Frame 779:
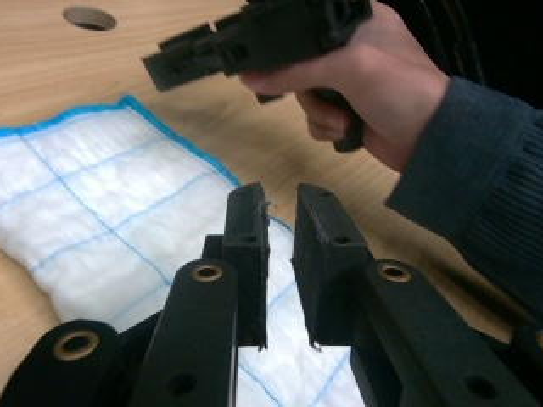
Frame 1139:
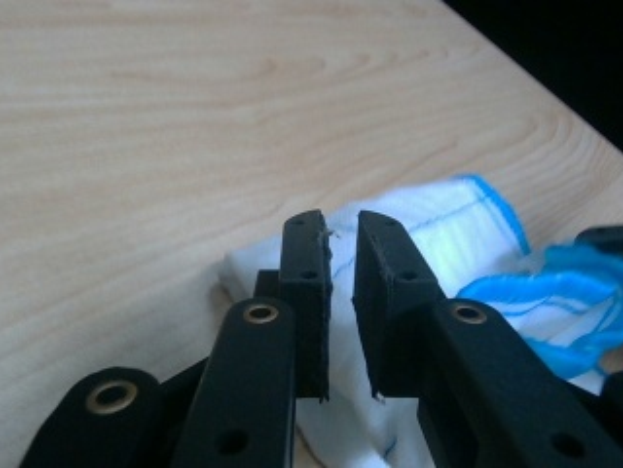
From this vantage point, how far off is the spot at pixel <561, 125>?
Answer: ~388 mm.
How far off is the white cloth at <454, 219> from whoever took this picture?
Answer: ~179 mm.
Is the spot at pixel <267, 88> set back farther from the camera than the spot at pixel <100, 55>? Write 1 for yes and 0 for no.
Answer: 1
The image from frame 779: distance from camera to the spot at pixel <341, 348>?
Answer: ~201 mm.
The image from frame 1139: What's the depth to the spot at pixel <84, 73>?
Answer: ~187 mm.
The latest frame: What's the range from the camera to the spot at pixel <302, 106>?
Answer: ~240 mm.
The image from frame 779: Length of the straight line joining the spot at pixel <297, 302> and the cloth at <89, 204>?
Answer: ~130 mm.
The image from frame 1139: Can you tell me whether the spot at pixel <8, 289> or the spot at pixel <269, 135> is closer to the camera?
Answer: The spot at pixel <8, 289>.
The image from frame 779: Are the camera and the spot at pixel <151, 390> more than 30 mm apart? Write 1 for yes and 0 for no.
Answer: 1
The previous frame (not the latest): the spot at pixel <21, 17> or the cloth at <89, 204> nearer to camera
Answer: The cloth at <89, 204>.
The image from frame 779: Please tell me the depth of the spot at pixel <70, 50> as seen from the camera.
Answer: ~308 mm.
